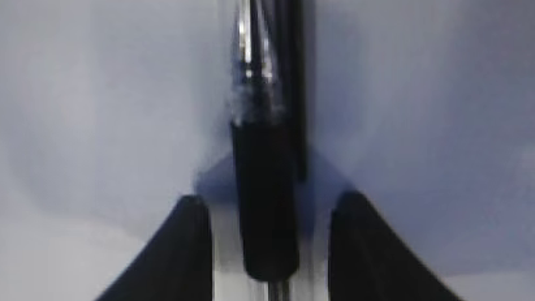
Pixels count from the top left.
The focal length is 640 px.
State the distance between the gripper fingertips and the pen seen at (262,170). 1.7 cm.
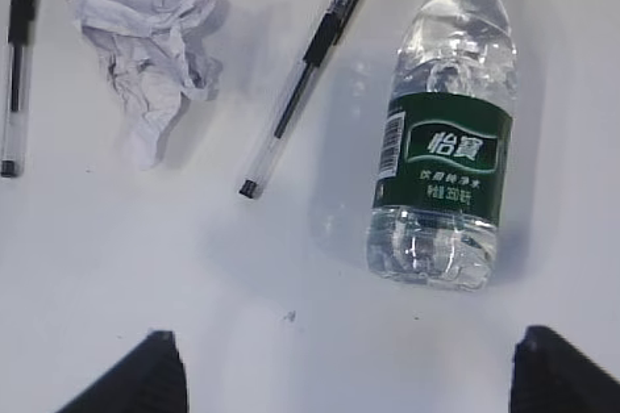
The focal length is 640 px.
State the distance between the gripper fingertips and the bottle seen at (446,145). 17.8 cm.
